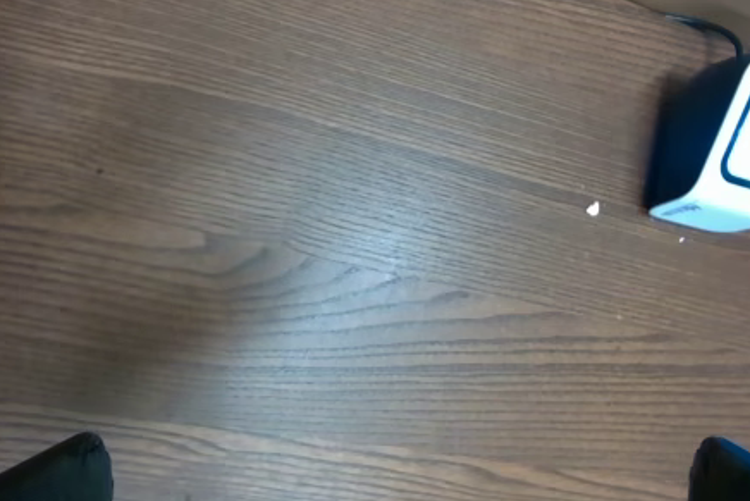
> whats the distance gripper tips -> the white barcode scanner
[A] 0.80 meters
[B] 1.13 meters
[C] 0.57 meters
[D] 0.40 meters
[D]
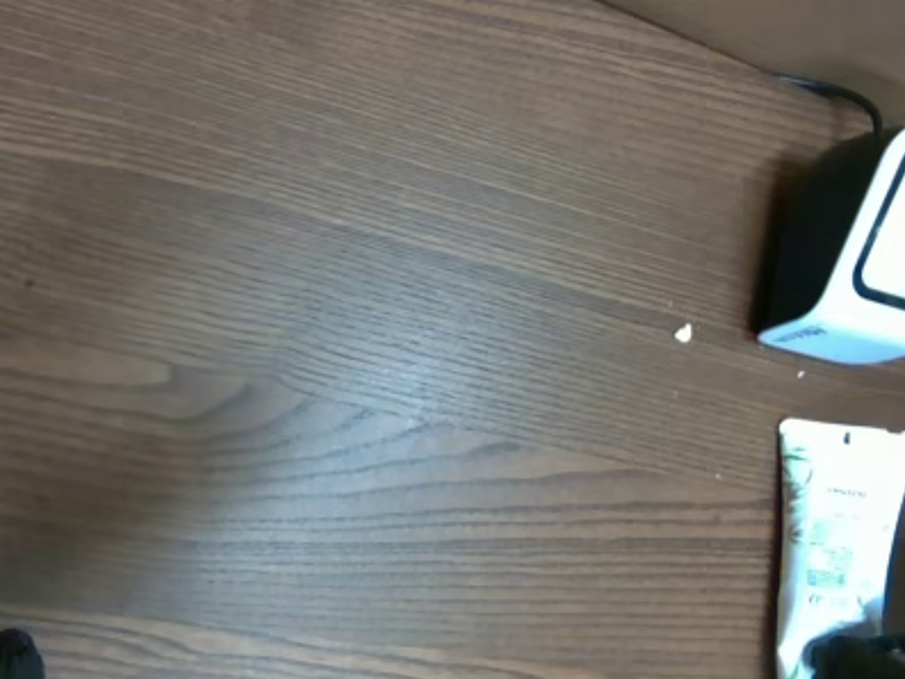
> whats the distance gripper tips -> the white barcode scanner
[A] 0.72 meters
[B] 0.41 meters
[B]
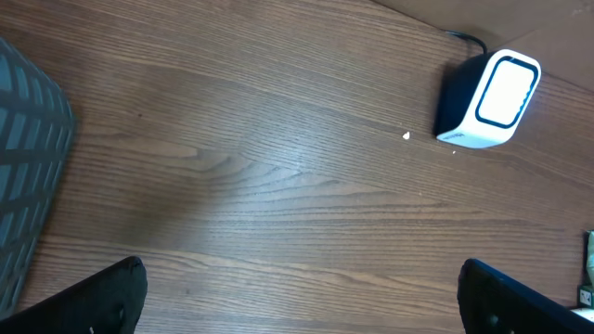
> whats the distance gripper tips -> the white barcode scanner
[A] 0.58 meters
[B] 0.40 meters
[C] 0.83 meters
[B]
